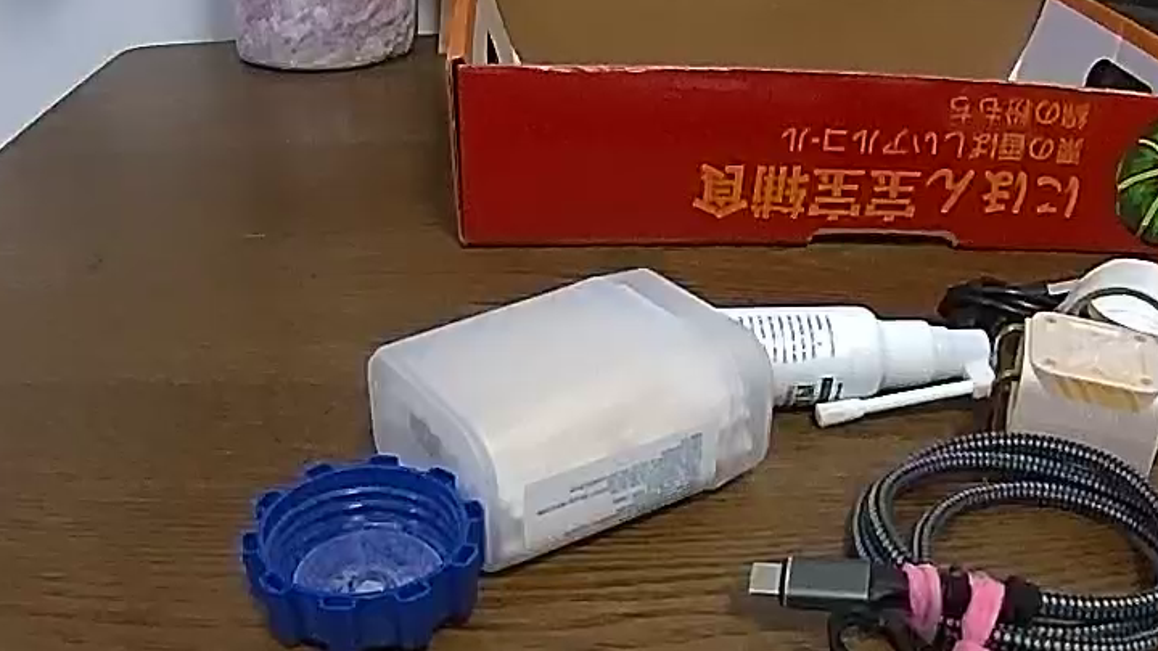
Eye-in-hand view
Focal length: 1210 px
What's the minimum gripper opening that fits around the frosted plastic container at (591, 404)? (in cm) Looks like 8.8 cm.
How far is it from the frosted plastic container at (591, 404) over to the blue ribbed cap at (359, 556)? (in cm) They're about 6.4 cm apart.
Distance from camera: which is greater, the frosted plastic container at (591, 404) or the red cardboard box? That's the red cardboard box.
